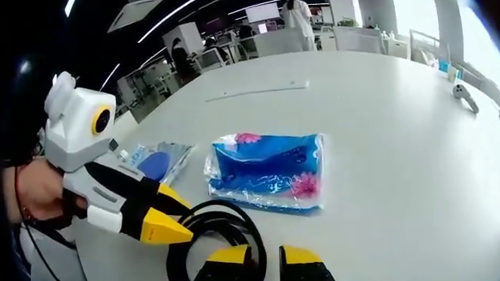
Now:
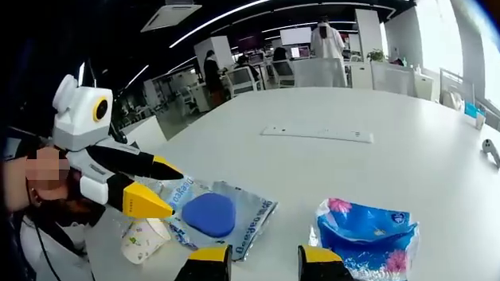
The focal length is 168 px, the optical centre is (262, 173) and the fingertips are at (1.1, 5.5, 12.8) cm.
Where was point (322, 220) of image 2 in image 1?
[217, 147]
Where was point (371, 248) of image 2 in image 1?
[271, 170]
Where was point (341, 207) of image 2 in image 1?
[249, 139]
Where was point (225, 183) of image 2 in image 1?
[165, 142]
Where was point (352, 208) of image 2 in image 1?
[261, 139]
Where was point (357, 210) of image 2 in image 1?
[266, 140]
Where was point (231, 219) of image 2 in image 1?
[164, 166]
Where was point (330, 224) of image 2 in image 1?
[226, 149]
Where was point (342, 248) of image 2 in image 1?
[241, 174]
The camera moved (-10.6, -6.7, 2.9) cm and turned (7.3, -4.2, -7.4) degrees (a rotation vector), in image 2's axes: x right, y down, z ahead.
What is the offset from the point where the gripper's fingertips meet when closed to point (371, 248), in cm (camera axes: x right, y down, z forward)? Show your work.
Same point in image 1: (271, 170)
Lens distortion: too large to triangulate
Depth by eye ≈ 15.4 cm
Right of the camera ≈ 13.0 cm
Down from the camera ≈ 8.9 cm
Offset = (right, down, depth) − fingertips = (13.0, 8.9, 15.4) − (1.1, 5.5, 12.8) = (11.9, 3.4, 2.6) cm
Between the fingers? no
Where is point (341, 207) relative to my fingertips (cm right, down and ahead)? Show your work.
Same point in image 1: (249, 139)
Lens distortion: too large to triangulate
Depth by eye ≈ 21.1 cm
Right of the camera ≈ 11.0 cm
Down from the camera ≈ 4.7 cm
Offset = (right, down, depth) − fingertips = (11.0, 4.7, 21.1) − (1.1, 5.5, 12.8) = (9.9, -0.8, 8.3) cm
Between the fingers? no
